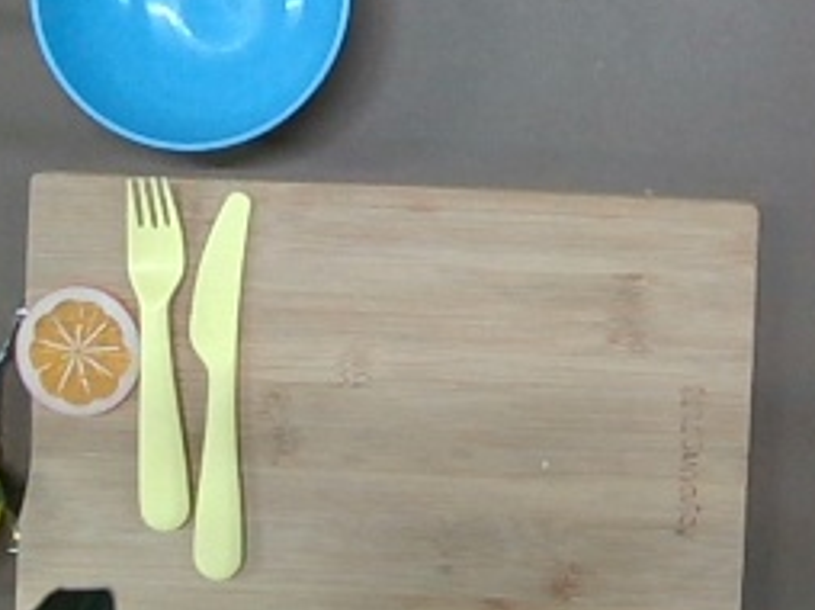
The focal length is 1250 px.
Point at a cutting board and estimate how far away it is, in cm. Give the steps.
Pixel: (495, 380)
Endpoints: (37, 432), (745, 465)
Apparent size = sqrt((745 - 37)^2 + (465 - 432)^2) = 709 px
Actual size: about 32.1 cm
Distance from the camera = focal length * actual size / apparent size = 1250 * 32.1 / 709 = 56.6 cm
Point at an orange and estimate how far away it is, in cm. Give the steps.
Pixel: (75, 341)
Endpoints: (77, 287), (77, 412)
Apparent size = 412 - 287 = 125 px
Actual size: about 5.6 cm
Distance from the camera = focal length * actual size / apparent size = 1250 * 5.6 / 125 = 56.0 cm
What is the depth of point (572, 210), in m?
0.562
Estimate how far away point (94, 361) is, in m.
0.557
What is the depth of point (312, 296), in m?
0.561
